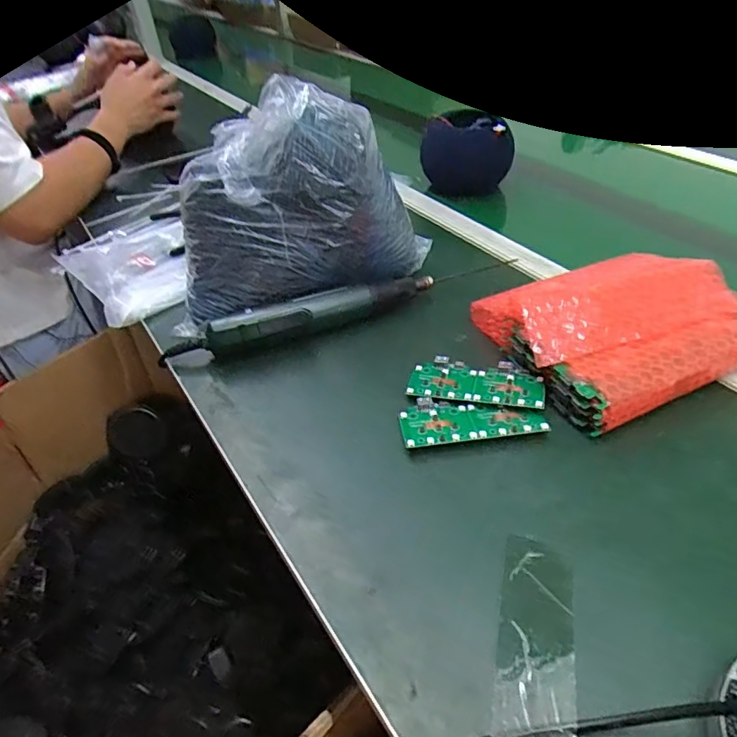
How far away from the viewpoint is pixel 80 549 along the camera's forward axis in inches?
29.53

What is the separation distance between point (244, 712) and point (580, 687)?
0.578 m

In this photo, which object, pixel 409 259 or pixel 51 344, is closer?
pixel 409 259

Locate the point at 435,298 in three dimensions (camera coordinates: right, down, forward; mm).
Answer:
(72, -75, 567)

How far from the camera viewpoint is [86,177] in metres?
0.884

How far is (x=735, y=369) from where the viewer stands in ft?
1.519

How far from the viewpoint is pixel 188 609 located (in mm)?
774

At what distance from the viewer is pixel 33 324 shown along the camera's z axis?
102.9 centimetres

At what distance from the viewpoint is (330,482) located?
418 mm

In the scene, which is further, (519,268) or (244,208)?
(519,268)

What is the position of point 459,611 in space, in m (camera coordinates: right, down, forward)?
(0.058, 0.156, 0.339)

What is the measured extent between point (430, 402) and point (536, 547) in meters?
0.149

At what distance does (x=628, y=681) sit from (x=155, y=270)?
624mm

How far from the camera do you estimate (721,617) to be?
32.4 centimetres

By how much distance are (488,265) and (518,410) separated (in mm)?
224

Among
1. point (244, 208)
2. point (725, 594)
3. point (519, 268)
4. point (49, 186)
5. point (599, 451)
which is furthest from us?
point (49, 186)

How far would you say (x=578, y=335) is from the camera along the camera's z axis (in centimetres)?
44.5

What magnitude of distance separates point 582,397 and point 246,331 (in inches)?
12.15

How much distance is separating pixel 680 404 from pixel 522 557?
20.6 centimetres

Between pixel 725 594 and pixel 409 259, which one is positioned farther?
pixel 409 259

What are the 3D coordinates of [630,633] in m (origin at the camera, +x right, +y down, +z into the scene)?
(0.159, 0.161, 0.320)

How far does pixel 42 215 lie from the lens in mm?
778

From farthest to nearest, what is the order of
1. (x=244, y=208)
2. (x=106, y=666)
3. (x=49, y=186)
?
(x=49, y=186), (x=106, y=666), (x=244, y=208)
